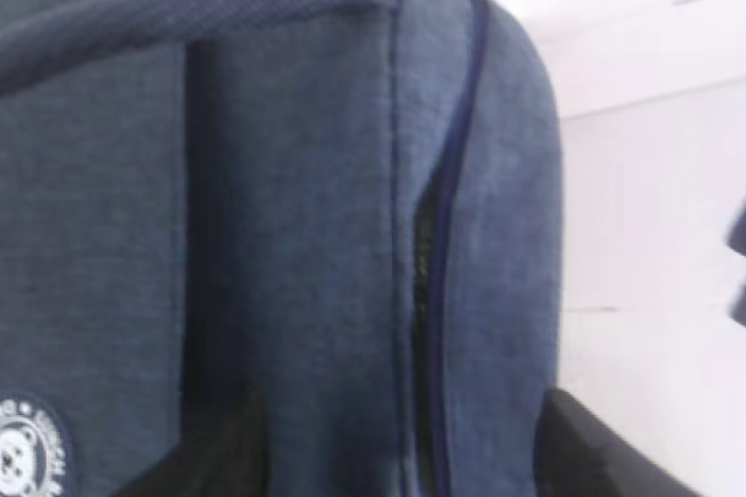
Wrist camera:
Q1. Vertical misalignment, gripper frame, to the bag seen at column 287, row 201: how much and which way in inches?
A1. 1.9 in up.

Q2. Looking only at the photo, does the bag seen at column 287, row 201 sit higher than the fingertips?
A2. Yes.

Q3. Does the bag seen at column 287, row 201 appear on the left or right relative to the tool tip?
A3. Going by the photo, left.

